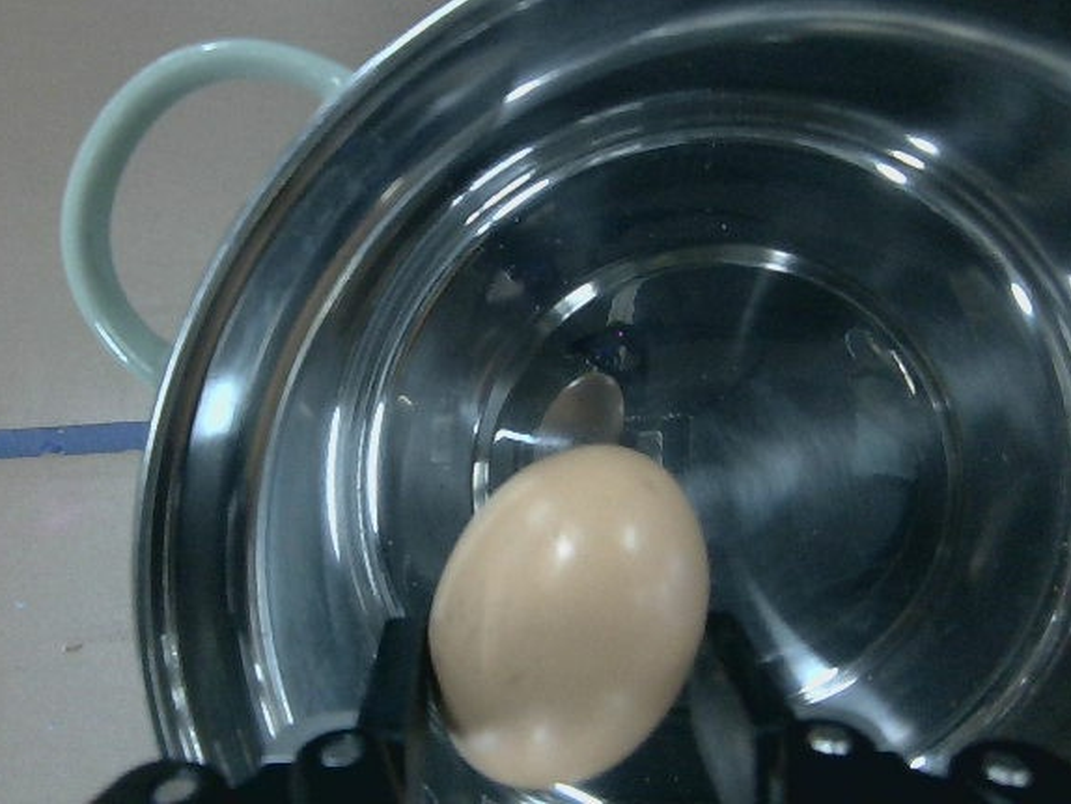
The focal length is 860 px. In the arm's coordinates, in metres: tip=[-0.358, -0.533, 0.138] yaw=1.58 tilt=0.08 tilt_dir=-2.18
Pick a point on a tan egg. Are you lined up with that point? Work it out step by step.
Tan egg: at (568, 620)
Spot straight below the gripper: (557, 668)
Error right in the image ≈ 0.001 m
Error up in the image ≈ 0.015 m
Image right, in the arm's axes = (cos(yaw), sin(yaw)) = (cos(1.58), sin(1.58)) = (-0.009, 1.000)
Image up, in the arm's axes = (-sin(yaw), cos(yaw)) = (-1.000, -0.009)
Move = error right * image right + error up * image up = 0.001 * (-0.009, 1.000) + 0.015 * (-1.000, -0.009) = (-0.015, 0.001) m
Target = tip + move = (-0.358, -0.533) + (-0.015, 0.001) = (-0.373, -0.532) m
Distance to move = sqrt((-0.015)^2 + 0.001^2) = 0.015 m
Lined up (within 0.02 m)? 0.015 < 0.02, so yes
